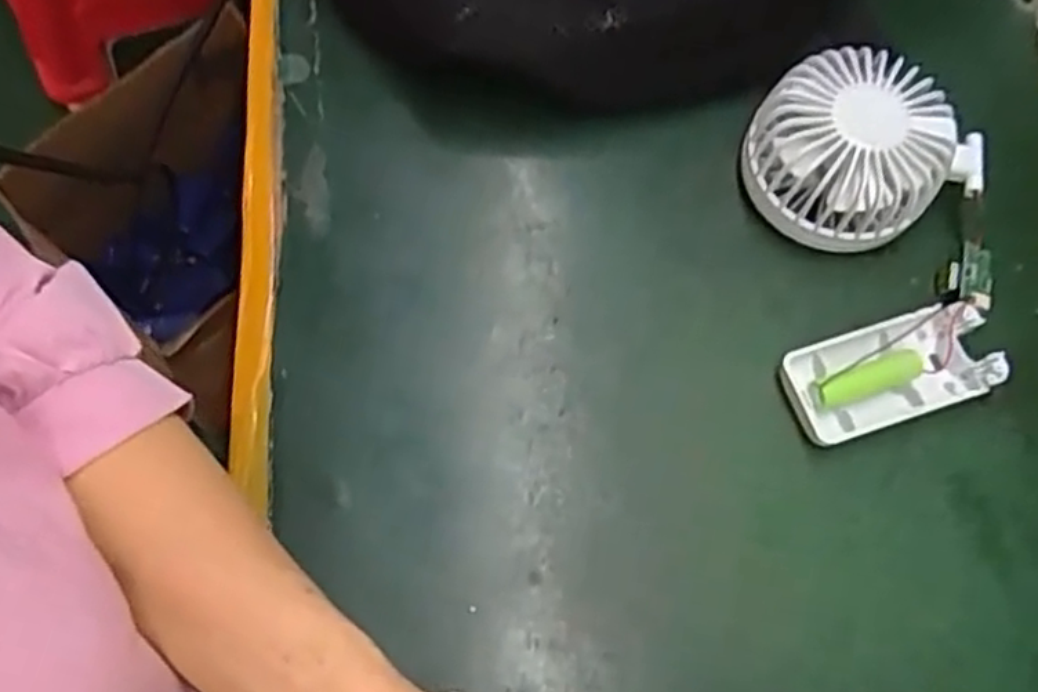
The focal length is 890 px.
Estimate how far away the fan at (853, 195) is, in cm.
40.2
